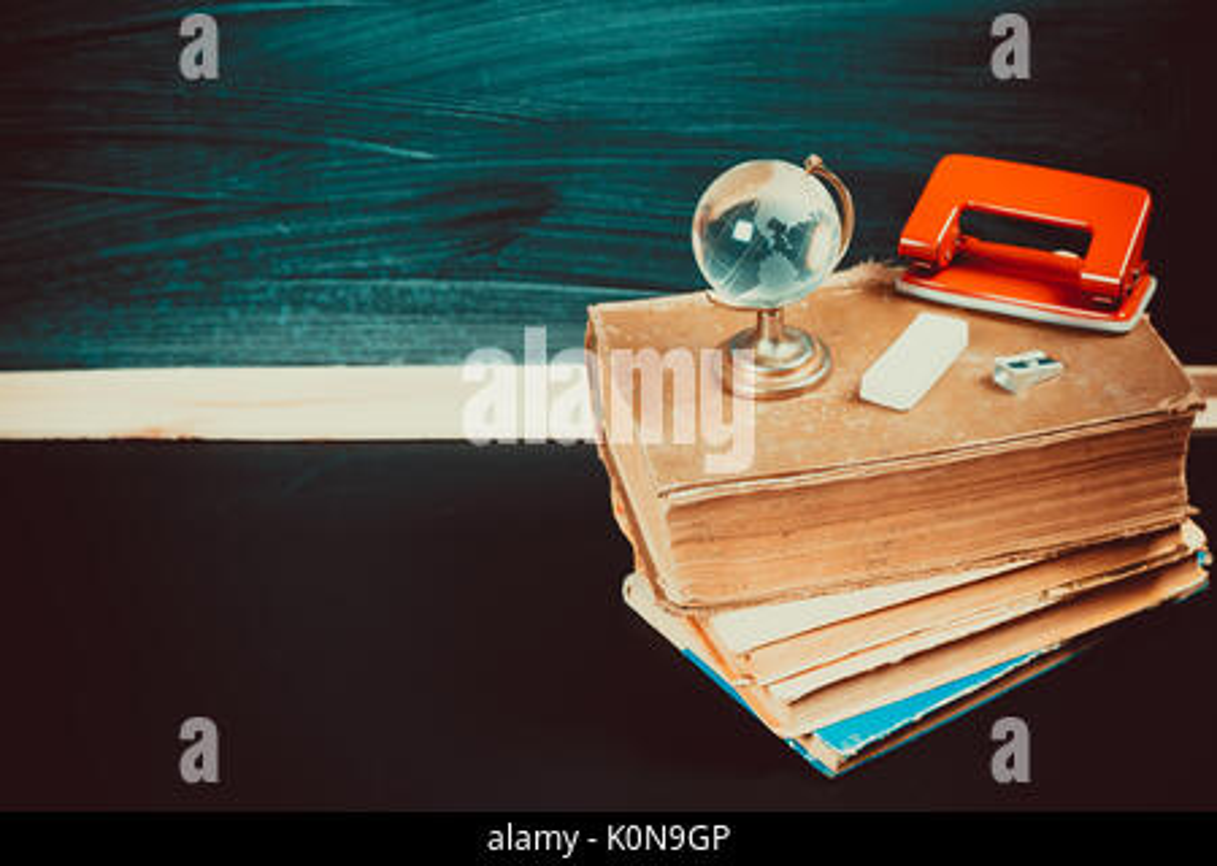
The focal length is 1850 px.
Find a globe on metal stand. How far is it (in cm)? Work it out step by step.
Location: (772, 266)
Edges: (769, 399), (774, 161)
Apparent span = sqrt((774 - 769)^2 + (399 - 161)^2) = 238 px
Physical span ≈ 8.8 cm
Distance = focal length * physical span / apparent span = 1850 * 8.8 / 238 = 68.4 cm
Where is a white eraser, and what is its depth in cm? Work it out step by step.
Location: (915, 361)
Edges: (869, 401), (961, 320)
Apparent span = sqrt((961 - 869)^2 + (401 - 320)^2) = 123 px
Physical span ≈ 4.7 cm
Distance = focal length * physical span / apparent span = 1850 * 4.7 / 123 = 70.7 cm
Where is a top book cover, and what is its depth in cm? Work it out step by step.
Location: (850, 418)
Edges: (596, 396), (1191, 385)
Apparent span = sqrt((1191 - 596)^2 + (396 - 385)^2) = 595 px
Physical span ≈ 22.4 cm
Distance = focal length * physical span / apparent span = 1850 * 22.4 / 595 = 69.6 cm
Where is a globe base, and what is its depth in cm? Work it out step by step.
Location: (774, 361)
Edges: (723, 363), (831, 355)
Apparent span = sqrt((831 - 723)^2 + (363 - 355)^2) = 108 px
Physical span ≈ 4.2 cm
Distance = focal length * physical span / apparent span = 1850 * 4.2 / 108 = 71.9 cm
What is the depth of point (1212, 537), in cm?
77.4
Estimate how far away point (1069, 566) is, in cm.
71.3
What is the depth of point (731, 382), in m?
0.71
